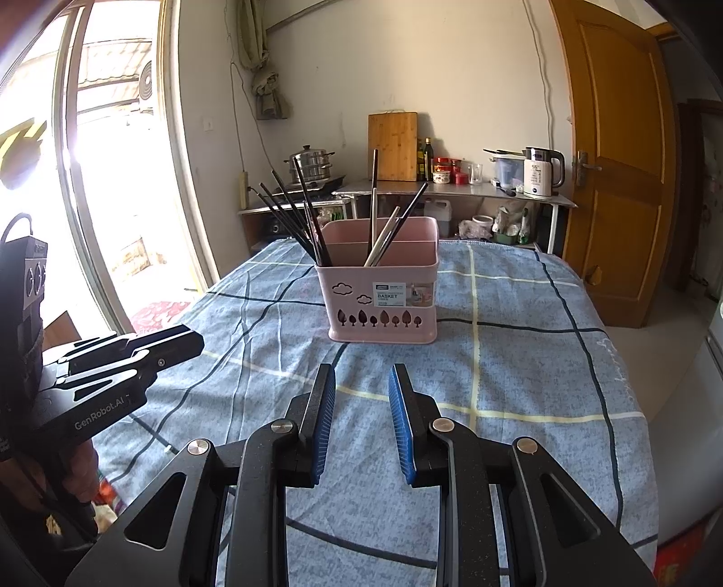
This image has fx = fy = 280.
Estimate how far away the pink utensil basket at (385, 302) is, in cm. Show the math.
True size ~ 13.9 cm
Edges: (319, 280), (436, 280)
Apparent size = 436 - 319 = 117 px
Distance from the camera = focal length * true size / apparent size = 280 * 13.9 / 117 = 33.3 cm
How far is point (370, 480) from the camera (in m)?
0.205
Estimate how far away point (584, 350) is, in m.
0.279
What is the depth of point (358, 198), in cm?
138.0
